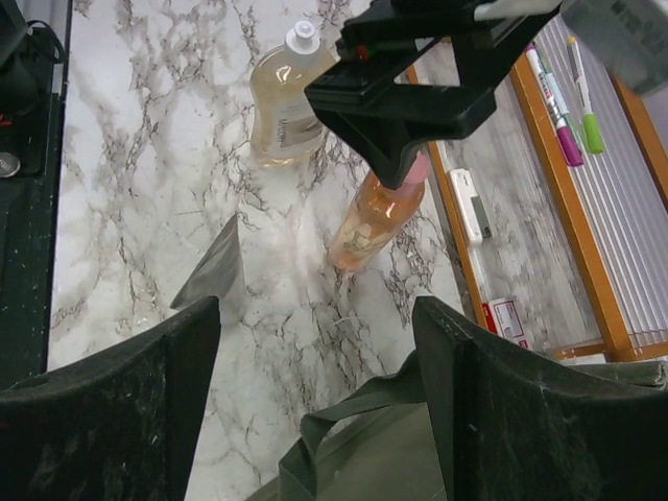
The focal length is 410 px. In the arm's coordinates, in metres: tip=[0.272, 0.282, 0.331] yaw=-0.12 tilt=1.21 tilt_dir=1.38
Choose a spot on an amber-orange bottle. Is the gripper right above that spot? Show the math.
Amber-orange bottle: at (379, 213)
Where the gripper would land: (268, 361)
Error right in the picture ≈ 0.076 m
Error up in the picture ≈ 0.107 m
Picture right, in the arm's axes = (cos(yaw), sin(yaw)) = (cos(-0.12), sin(-0.12)) = (0.993, -0.120)
Picture up, in the arm's axes = (-sin(yaw), cos(yaw)) = (0.120, 0.993)
Move = error right × picture right + error up × picture up = 0.076 × (0.993, -0.120) + 0.107 × (0.120, 0.993) = (0.088, 0.097) m
Target = tip + move = (0.272, 0.282) + (0.088, 0.097) = (0.360, 0.379) m
Distance to move = √(0.088² + 0.097²) = 0.131 m
Lined up (within 0.02 m)? 0.131 ≥ 0.02, so no
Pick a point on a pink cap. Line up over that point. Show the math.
Pink cap: at (421, 171)
Where the gripper would land: (268, 361)
Error right in the picture ≈ 0.097 m
Error up in the picture ≈ 0.125 m
Picture right, in the arm's axes = (cos(yaw), sin(yaw)) = (cos(-0.12), sin(-0.12)) = (0.993, -0.120)
Picture up, in the arm's axes = (-sin(yaw), cos(yaw)) = (0.120, 0.993)
Move = error right × picture right + error up × picture up = 0.097 × (0.993, -0.120) + 0.125 × (0.120, 0.993) = (0.111, 0.112) m
Target = tip + move = (0.272, 0.282) + (0.111, 0.112) = (0.383, 0.394) m
Distance to move = √(0.111² + 0.112²) = 0.158 m
Already lined up (within 0.02 m)? 0.158 ≥ 0.02, so no
